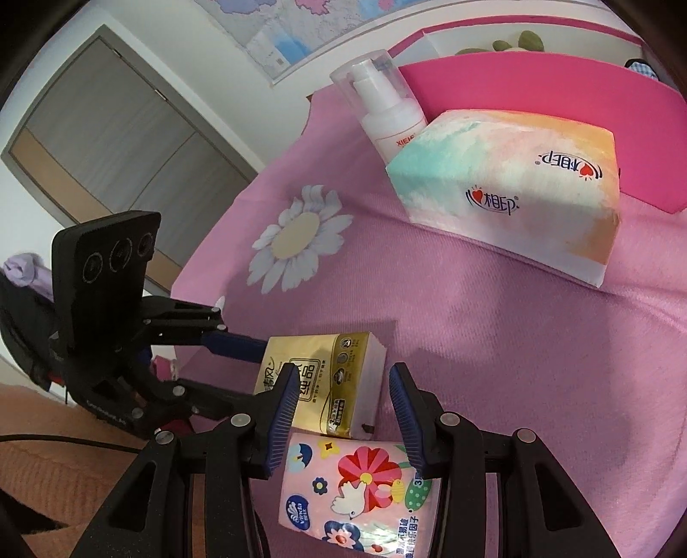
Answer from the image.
### Do you have the white pump bottle in sight?
yes

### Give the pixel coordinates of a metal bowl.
not visible

### Measure the straight-line distance from point (262, 451) to point (300, 474). Answer in millimetres. Just the number.
50

